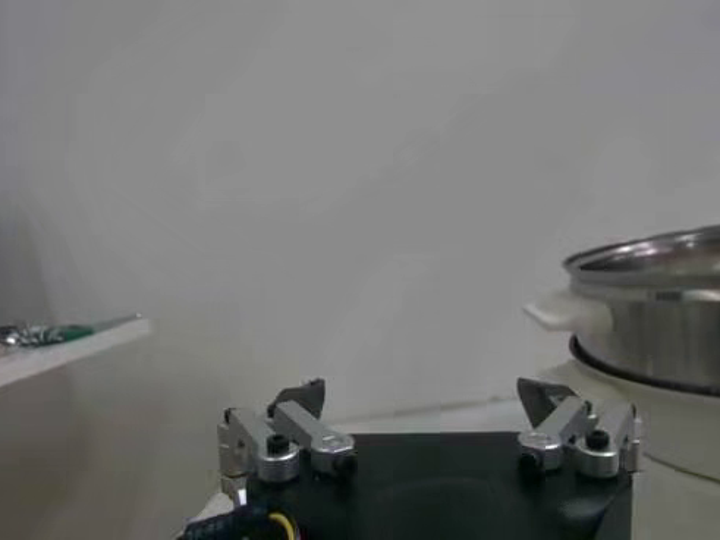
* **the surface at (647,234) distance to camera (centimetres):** 62.5
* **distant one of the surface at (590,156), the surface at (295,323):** surface at (295,323)
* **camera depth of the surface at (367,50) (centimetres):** 66.0
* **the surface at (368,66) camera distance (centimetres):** 66.2
